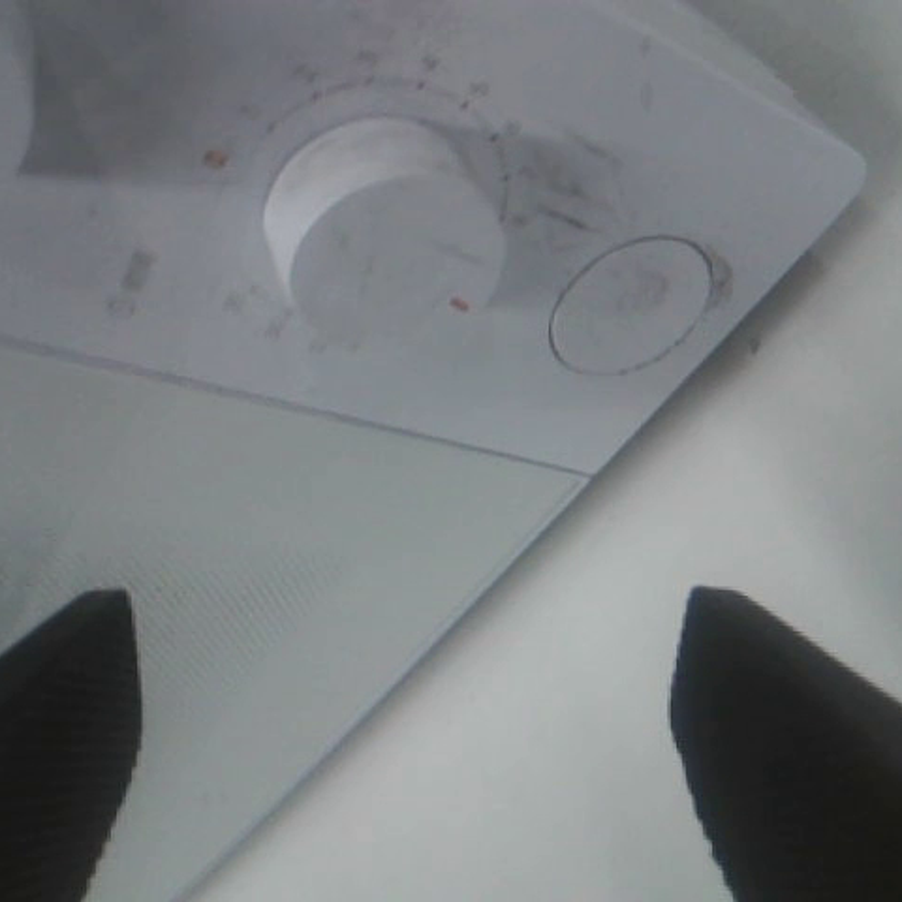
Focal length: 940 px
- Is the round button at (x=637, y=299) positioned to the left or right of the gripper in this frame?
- right
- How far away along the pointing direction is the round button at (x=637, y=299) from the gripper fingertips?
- 84 millimeters
